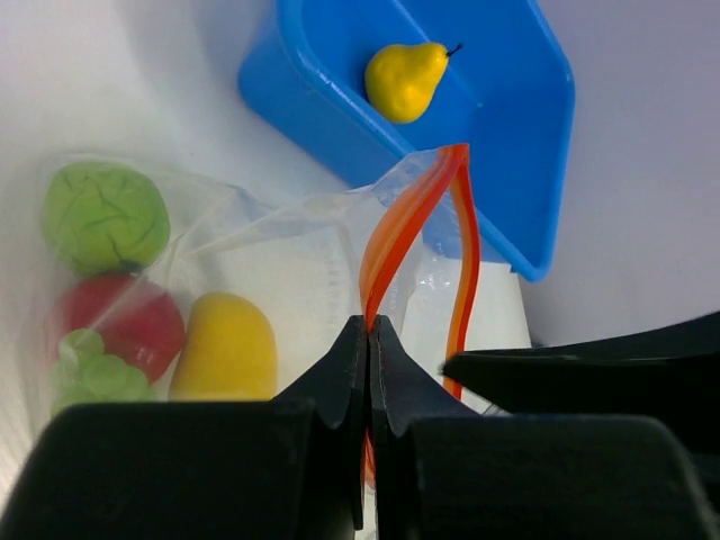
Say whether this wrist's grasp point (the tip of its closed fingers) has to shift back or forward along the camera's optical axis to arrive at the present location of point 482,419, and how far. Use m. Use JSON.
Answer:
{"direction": "back", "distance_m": 0.115}

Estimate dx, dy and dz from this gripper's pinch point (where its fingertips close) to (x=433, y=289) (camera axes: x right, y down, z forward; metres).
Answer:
(0.083, 0.004, 0.393)

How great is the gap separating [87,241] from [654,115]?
2.082 ft

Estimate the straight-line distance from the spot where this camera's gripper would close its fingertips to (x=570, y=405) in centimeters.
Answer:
8.6

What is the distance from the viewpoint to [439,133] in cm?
56.5

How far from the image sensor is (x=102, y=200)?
10.71 inches

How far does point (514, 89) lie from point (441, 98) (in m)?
0.108

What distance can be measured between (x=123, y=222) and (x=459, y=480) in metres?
0.296

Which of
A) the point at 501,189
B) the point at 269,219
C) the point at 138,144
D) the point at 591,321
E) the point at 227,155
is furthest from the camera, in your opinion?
the point at 591,321

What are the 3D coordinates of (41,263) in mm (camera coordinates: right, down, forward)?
(-202, -4, 271)

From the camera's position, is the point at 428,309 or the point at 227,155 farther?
the point at 428,309

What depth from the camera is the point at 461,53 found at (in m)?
0.564

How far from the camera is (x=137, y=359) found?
0.899 ft

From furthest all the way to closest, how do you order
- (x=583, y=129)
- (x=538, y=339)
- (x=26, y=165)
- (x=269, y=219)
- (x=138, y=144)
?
(x=538, y=339), (x=583, y=129), (x=269, y=219), (x=138, y=144), (x=26, y=165)

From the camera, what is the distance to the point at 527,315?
0.766m

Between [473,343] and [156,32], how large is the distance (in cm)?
49.7

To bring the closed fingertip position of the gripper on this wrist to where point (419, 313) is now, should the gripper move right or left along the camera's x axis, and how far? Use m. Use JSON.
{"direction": "right", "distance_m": 0.062}

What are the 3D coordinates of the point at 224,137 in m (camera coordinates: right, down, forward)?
(-0.116, -0.109, 0.360)

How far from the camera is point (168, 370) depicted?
287mm

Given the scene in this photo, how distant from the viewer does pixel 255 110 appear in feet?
1.213

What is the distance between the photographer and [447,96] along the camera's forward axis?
581 mm

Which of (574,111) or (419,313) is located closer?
(419,313)

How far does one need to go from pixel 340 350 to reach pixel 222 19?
360mm

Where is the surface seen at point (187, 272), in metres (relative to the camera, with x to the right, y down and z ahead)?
(-0.137, 0.002, 0.337)

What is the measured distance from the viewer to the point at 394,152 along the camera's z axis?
1.072 ft

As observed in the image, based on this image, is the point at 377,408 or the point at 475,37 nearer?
the point at 377,408

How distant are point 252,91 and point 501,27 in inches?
13.40
